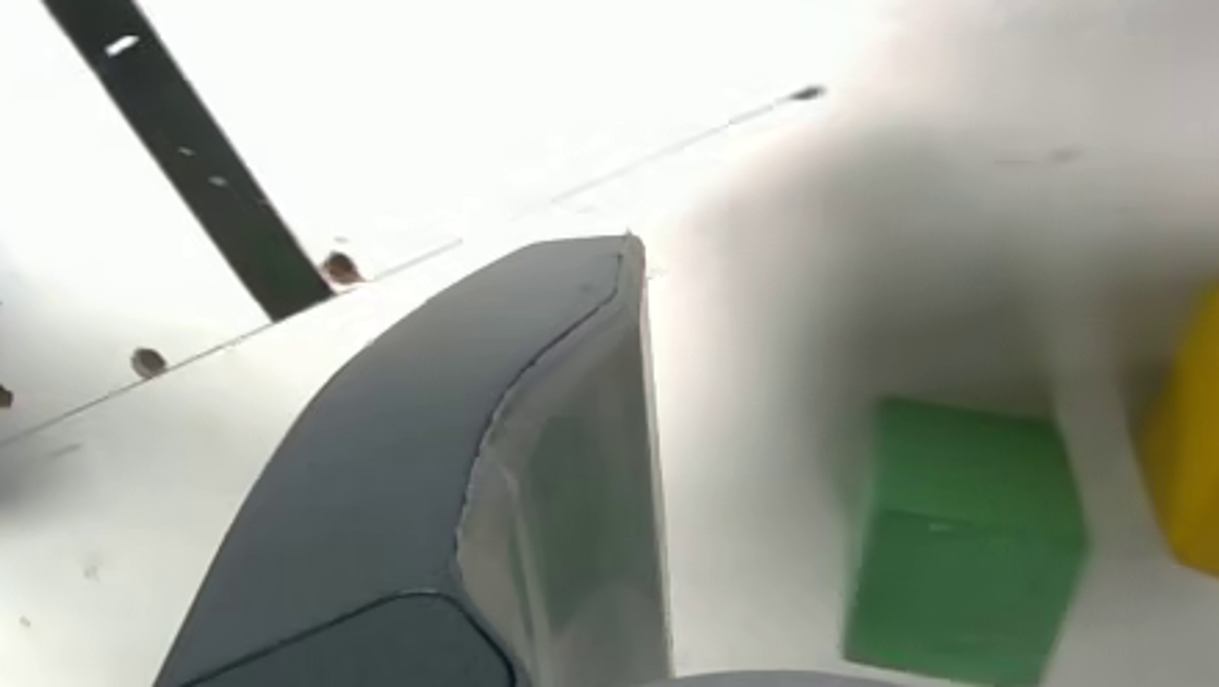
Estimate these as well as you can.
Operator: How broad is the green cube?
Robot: Approximately 3.9 cm.
